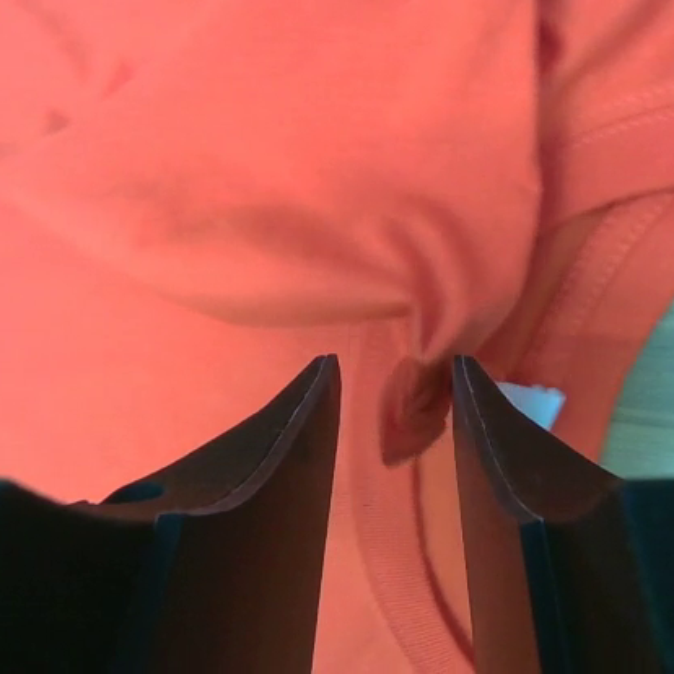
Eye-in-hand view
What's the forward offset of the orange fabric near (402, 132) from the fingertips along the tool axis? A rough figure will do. Looks like 5 cm.
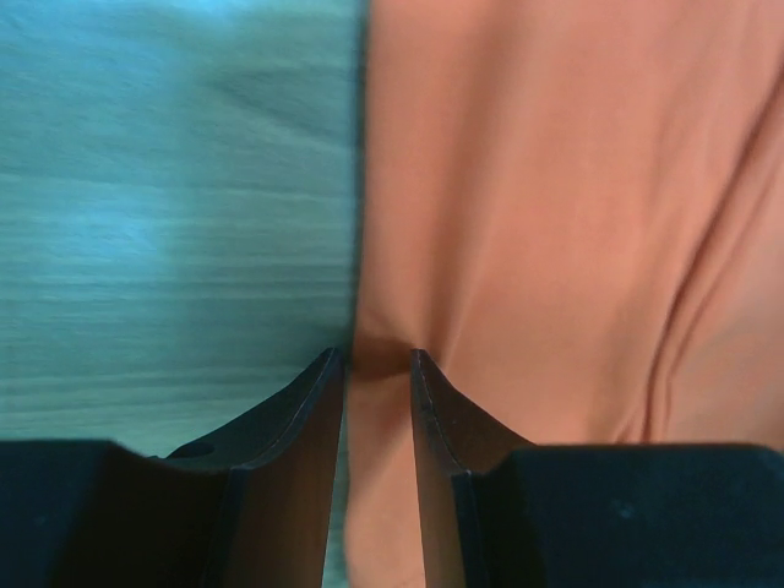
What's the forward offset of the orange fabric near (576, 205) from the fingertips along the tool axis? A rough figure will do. Looks like 4 cm.
